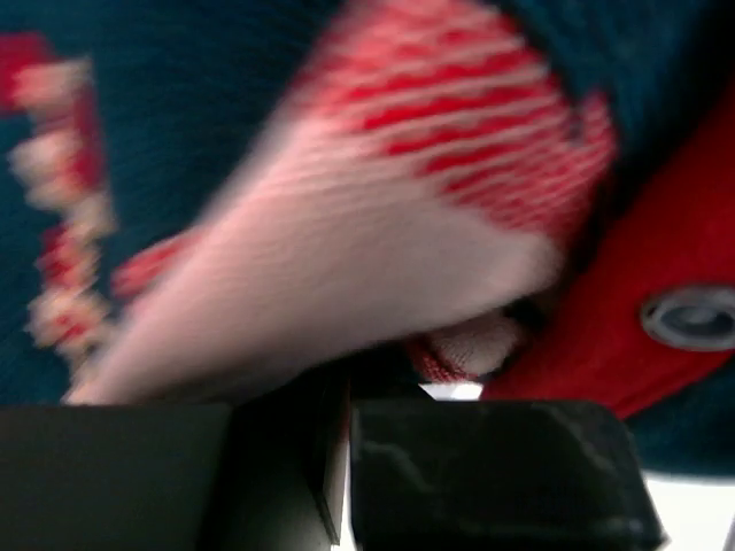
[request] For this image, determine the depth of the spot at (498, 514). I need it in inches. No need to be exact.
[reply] around 1 in
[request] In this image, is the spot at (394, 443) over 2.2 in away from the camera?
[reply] no
